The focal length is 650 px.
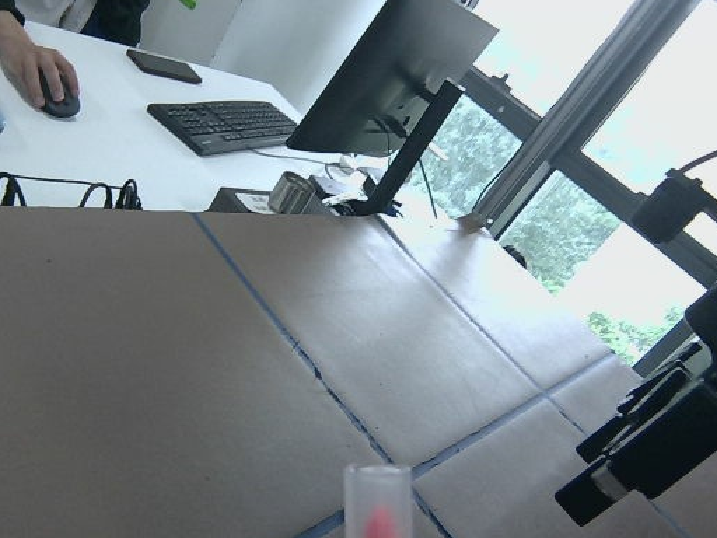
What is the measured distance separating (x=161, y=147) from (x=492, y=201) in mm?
675

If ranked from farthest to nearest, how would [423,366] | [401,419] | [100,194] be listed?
[100,194], [423,366], [401,419]

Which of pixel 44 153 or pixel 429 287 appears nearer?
pixel 44 153

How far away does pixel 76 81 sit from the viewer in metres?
1.06

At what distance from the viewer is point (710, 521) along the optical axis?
962 millimetres

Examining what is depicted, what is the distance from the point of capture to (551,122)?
129.0cm

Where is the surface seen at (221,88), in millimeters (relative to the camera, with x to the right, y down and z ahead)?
(-357, -471, 1687)

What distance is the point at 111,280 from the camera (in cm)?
64.5

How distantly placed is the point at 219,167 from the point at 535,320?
2.302ft

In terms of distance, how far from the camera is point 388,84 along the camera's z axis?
3.639ft

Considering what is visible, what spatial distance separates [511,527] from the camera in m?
0.71

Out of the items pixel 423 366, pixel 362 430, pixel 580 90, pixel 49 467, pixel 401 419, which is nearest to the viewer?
pixel 49 467

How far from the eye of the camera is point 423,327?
103.9 centimetres

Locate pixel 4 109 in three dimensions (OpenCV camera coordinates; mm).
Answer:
(-551, -248, 993)

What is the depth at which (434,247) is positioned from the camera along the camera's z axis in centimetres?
132.6

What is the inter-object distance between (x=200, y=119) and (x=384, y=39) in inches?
21.71

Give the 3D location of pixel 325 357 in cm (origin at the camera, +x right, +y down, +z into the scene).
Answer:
(-3.9, 10.4, 76.5)

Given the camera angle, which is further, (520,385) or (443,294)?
(443,294)

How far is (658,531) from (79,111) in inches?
43.38

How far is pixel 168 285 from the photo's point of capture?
2.302ft

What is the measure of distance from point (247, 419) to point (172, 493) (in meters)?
0.13

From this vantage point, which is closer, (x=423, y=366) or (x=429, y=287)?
(x=423, y=366)

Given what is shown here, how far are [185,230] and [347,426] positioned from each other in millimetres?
334
